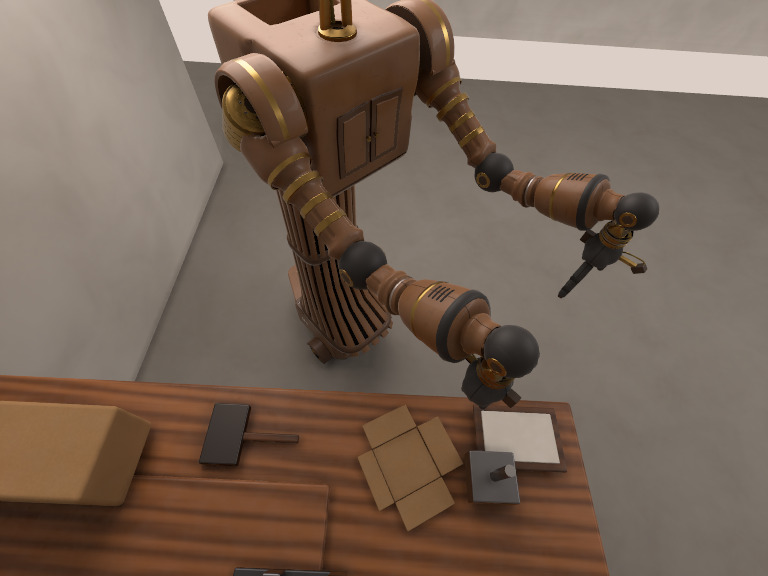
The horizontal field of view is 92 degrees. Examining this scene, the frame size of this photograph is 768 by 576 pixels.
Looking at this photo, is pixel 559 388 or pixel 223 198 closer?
pixel 559 388

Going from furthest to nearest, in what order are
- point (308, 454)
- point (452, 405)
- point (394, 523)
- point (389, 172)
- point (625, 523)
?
point (389, 172)
point (625, 523)
point (452, 405)
point (308, 454)
point (394, 523)

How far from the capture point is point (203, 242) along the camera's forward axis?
235.6 centimetres

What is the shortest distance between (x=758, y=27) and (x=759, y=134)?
157.7 cm

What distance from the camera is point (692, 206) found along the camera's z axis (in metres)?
2.73

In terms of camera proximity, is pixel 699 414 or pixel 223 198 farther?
pixel 223 198

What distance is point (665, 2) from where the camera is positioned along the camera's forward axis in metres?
3.68

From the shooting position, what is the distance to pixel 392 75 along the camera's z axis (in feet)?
2.61

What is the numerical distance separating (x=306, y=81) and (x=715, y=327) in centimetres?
266.2

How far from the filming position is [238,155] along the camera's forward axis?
2815mm

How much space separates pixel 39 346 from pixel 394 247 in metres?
1.76

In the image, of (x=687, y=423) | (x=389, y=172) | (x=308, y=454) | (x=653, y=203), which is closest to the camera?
(x=653, y=203)

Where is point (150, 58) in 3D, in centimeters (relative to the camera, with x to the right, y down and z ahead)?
(-117.7, -115.7, 185.7)

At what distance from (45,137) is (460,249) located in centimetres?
205.2

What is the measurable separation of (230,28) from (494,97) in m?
3.20

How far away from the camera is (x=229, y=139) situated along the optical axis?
72.9 cm

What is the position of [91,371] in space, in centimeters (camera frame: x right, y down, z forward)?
(-125.4, 35.8, 157.8)

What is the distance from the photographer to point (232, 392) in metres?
1.09

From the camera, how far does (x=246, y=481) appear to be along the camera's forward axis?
95.2 centimetres

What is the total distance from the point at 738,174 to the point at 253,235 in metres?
3.77

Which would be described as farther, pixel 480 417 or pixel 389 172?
pixel 389 172

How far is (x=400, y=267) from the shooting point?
2.32 m

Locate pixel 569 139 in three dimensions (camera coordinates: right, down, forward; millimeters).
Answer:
(1562, -1251, 3101)
